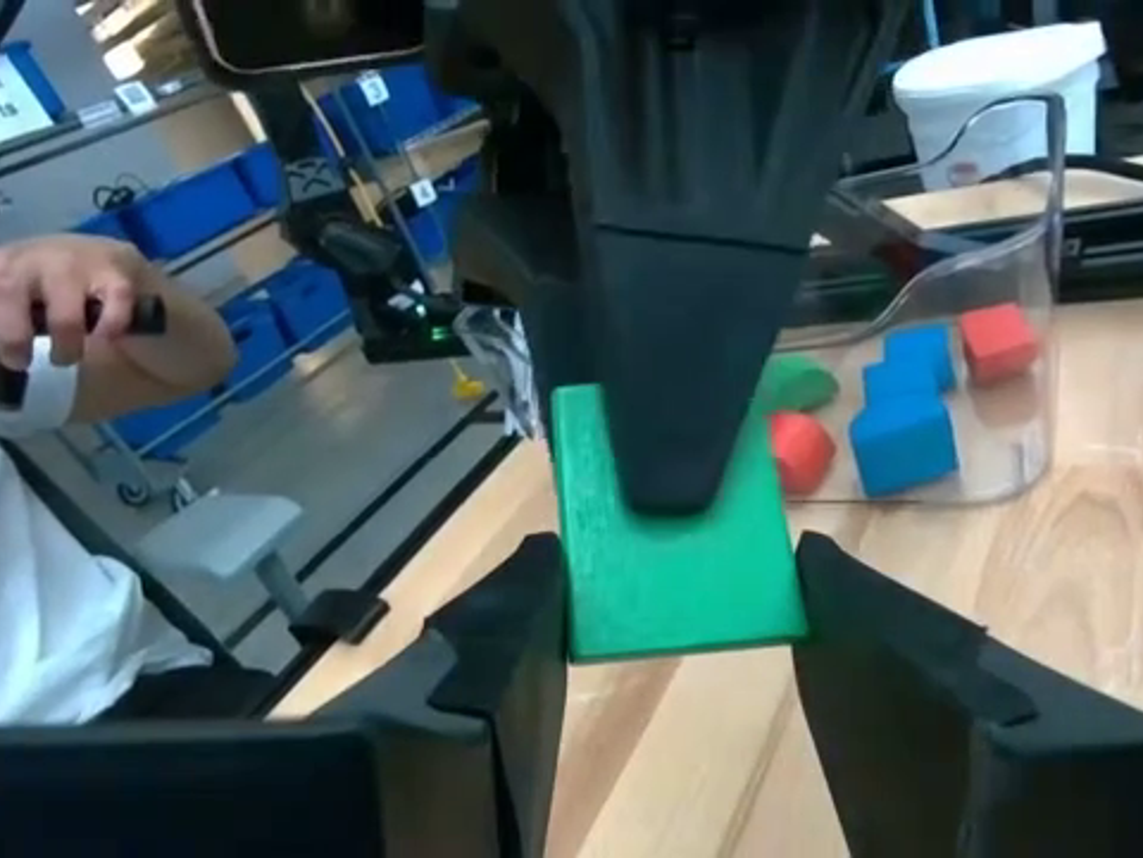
[INFO] depth to the small cyan block located at (x=903, y=430): 300 millimetres
[INFO] depth to the red block located at (x=998, y=332): 335 millimetres
[INFO] depth to the green block located at (x=679, y=582): 96 millimetres
[INFO] straight-line distance the red block located at (x=998, y=332) to the small cyan block located at (x=903, y=430): 78 millimetres
[INFO] the small cyan block located at (x=903, y=430) width across: 38 millimetres
